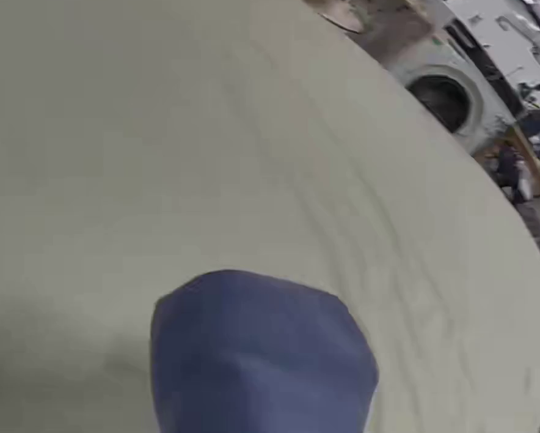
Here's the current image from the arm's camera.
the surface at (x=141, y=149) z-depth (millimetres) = 290
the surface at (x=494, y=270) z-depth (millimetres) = 731
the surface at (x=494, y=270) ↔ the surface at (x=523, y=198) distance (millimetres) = 4392
